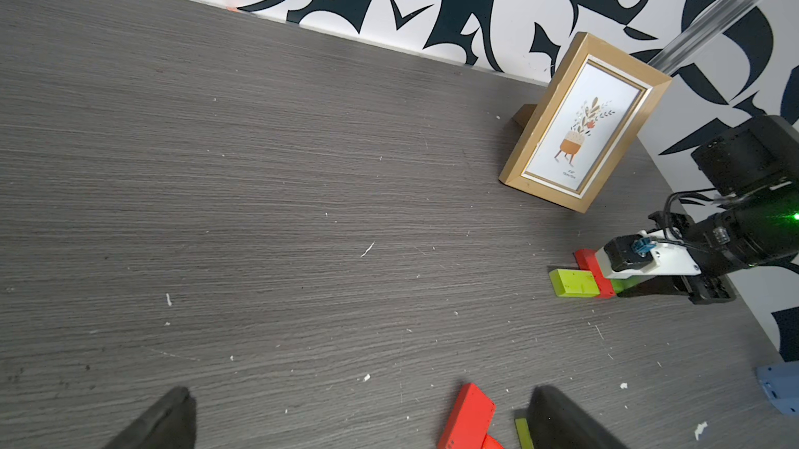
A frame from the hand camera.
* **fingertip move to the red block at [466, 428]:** 95 mm right, 203 mm down, 126 mm forward
